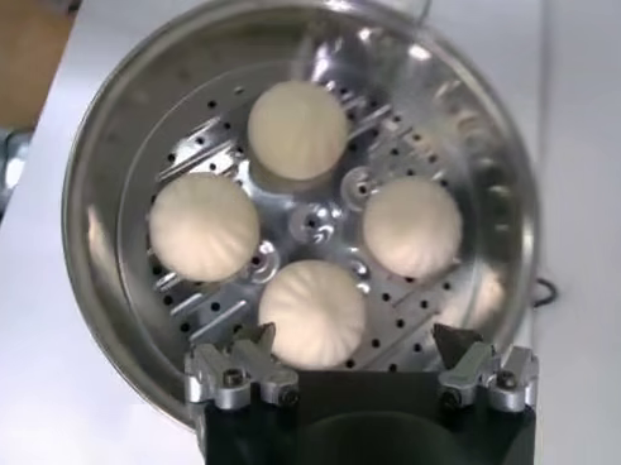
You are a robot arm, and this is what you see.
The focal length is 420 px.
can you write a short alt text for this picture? a top-down view of four pale round buns in a metal steamer, with a gripper's jaws at the bottom edge.
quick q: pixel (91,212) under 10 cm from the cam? No
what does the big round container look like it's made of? it looks like shiny metal, probably stainless steel.
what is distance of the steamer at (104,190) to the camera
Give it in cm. About 28.6 cm
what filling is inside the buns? i can't tell from the photo, since only the outsides of the buns are visible.
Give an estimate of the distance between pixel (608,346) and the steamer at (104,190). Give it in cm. About 55.9 cm
